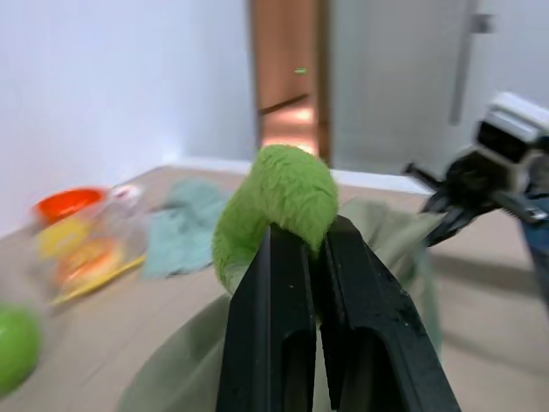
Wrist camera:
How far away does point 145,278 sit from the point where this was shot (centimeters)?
42.6 centimeters
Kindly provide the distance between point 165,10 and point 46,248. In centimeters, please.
62.2 centimeters
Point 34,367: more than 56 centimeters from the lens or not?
No
